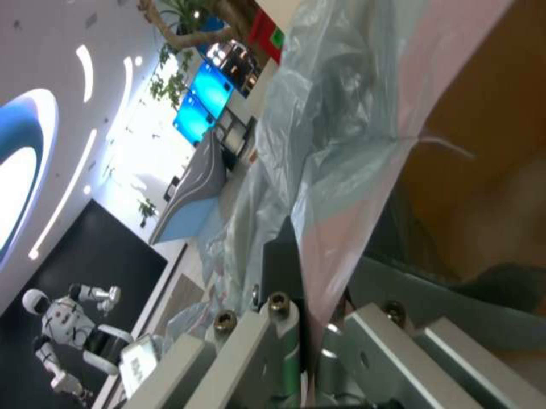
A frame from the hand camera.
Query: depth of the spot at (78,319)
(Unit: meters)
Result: About 2.493 meters
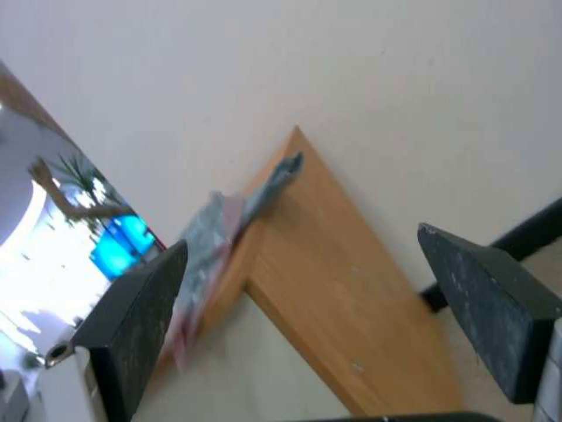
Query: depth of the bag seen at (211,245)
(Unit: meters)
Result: About 0.288 meters
